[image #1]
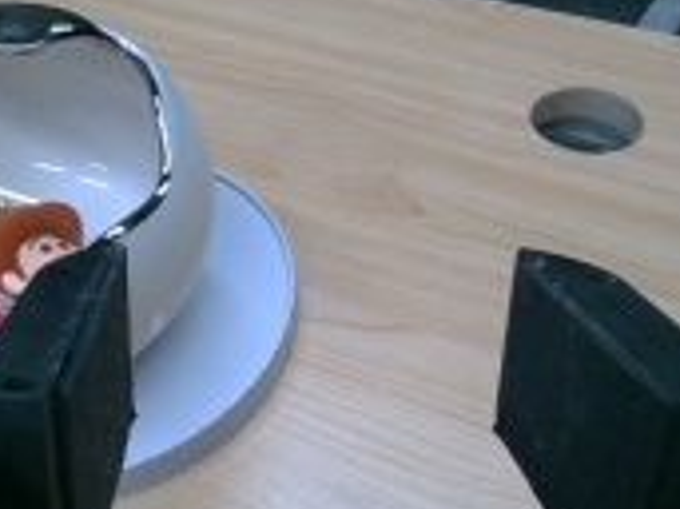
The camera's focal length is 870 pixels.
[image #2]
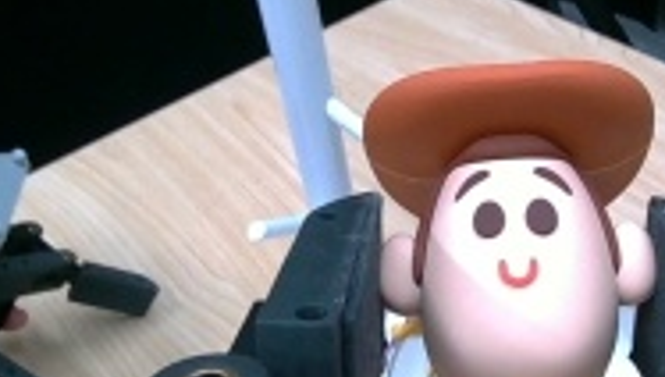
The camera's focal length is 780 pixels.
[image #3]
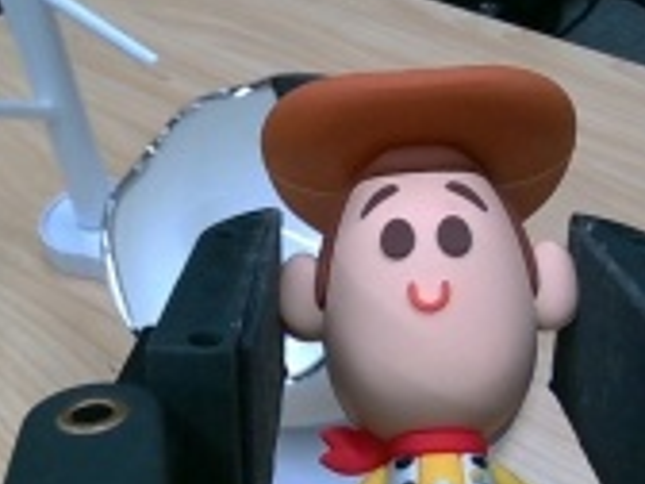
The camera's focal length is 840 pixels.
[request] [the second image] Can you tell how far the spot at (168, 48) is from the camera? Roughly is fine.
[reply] Approx. 1.07 m
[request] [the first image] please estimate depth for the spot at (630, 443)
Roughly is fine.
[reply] Approx. 0.08 m
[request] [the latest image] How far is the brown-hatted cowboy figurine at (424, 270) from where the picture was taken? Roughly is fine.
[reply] Approx. 0.09 m
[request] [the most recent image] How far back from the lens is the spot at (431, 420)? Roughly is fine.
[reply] Approx. 0.09 m
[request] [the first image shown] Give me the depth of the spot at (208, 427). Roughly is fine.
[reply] Approx. 0.28 m
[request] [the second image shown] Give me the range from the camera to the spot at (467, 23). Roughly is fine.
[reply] Approx. 0.60 m
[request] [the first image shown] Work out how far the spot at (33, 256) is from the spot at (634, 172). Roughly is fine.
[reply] Approx. 0.25 m
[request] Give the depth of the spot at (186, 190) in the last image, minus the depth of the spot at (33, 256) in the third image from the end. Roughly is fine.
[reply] 0.07 m
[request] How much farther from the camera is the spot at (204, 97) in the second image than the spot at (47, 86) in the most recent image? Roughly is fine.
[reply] 0.22 m
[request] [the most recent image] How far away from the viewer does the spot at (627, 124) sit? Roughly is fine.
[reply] Approx. 0.46 m
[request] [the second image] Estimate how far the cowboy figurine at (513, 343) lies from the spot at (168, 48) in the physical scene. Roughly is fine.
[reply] Approx. 1.03 m
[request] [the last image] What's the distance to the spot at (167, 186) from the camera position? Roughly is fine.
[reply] Approx. 0.34 m
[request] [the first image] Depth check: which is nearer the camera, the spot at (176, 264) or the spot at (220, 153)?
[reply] The spot at (176, 264)
